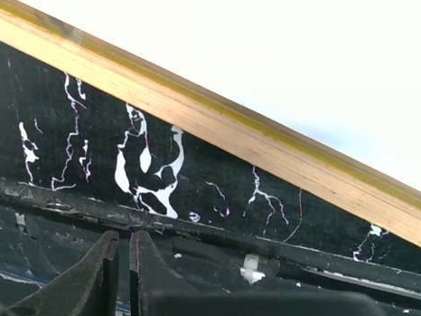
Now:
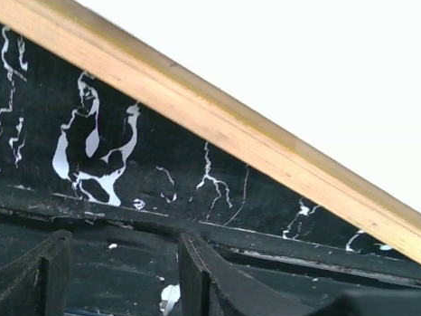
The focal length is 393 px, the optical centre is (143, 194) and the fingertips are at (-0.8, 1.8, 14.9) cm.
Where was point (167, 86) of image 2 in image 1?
[191, 107]
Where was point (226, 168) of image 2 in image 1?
[276, 184]
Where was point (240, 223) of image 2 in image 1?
[301, 240]
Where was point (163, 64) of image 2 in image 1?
[186, 87]
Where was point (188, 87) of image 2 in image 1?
[212, 106]
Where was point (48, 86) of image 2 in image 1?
[103, 111]
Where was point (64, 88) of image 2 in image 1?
[115, 112]
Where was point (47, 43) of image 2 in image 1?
[86, 78]
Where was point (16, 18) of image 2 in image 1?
[62, 60]
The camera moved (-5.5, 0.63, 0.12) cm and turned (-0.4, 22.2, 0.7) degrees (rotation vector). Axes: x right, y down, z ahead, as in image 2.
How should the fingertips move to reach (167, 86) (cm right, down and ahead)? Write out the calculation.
Same point in image 1: (191, 107)
Lens distortion: small
With the camera's turn undone = (191, 107) rotated by (0.4, -22.2, -0.7) degrees = (35, 102)
Shift in x = 35 − 167 = -132 px
Pixels from centre = 35 − 143 = -108 px
Depth = (focal length × move right − pixels from centre × move ahead) / shift = (393 × (-5.5) − (-108) × 0.12) / (-132) = (-2161.5 − (-12.96)) / (-132) = -2148.54 / (-132) = 16.3 cm
Right of the camera = (x − centre x) × depth / focal length = (167 − 143) × 16.3 / 393 = 1.0 cm
Down from the camera = (y − centre y) × depth / focal length = (86 − 194) × 16.3 / 393 = -4.5 cm
Offset = (right, down, depth) − fingertips = (1.0, -4.5, 16.3) − (-0.8, 1.8, 14.9) = (1.8, -6.3, 1.4) cm
Between the fingers? no
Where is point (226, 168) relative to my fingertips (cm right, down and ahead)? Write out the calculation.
Same point in image 1: (276, 184)
Lens distortion: small
With the camera's turn undone = (276, 184) rotated by (0.4, -22.2, -0.7) degrees = (119, 181)
Shift in x = 119 − 226 = -107 px
Pixels from centre = 119 − 143 = -24 px
Depth = (focal length × move right − pixels from centre × move ahead) / shift = (393 × (-5.5) − (-24) × 0.12) / (-107) = (-2161.5 − (-2.88)) / (-107) = -2158.62 / (-107) = 20.2 cm
Right of the camera = (x − centre x) × depth / focal length = (226 − 143) × 20.2 / 393 = 4.3 cm
Down from the camera = (y − centre y) × depth / focal length = (168 − 194) × 20.2 / 393 = -1.3 cm
Offset = (right, down, depth) − fingertips = (4.3, -1.3, 20.2) − (-0.8, 1.8, 14.9) = (5.1, -3.1, 5.3) cm
Between the fingers? no
